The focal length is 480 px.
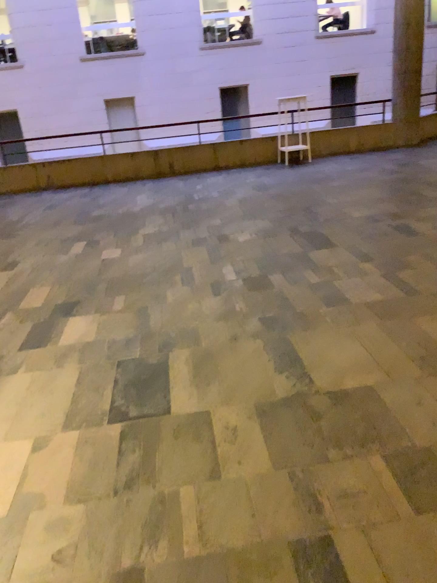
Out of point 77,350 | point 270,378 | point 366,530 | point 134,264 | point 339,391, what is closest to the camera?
point 366,530

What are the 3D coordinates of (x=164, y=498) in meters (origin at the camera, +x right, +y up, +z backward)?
(-0.20, -0.78, -1.78)

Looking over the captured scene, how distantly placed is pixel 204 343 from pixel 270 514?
4.29 feet

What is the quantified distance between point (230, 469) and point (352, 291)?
1843 mm

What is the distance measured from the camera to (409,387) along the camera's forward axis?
7.41 feet

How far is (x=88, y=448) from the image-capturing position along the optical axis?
6.83 ft

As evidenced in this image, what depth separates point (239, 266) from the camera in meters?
4.13

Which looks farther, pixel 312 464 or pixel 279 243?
pixel 279 243

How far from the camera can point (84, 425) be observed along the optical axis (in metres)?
2.24

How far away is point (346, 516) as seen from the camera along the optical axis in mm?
1635

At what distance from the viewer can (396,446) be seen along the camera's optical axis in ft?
6.27

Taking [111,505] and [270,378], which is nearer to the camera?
[111,505]

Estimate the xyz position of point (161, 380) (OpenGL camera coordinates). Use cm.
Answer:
(-29, -50, -255)

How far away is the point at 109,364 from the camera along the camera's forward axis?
9.11 feet

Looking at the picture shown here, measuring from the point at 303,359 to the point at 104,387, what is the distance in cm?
106

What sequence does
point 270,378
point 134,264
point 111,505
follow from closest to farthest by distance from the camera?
1. point 111,505
2. point 270,378
3. point 134,264

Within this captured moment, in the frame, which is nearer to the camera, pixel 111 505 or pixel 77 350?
pixel 111 505

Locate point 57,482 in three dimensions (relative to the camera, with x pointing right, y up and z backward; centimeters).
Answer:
(-63, -78, -190)

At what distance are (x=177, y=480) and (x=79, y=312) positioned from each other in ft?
6.58

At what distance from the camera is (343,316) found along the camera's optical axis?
3012mm

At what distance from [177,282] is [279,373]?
165cm

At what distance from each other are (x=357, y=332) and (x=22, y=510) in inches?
75.6

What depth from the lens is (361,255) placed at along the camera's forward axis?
4051 millimetres
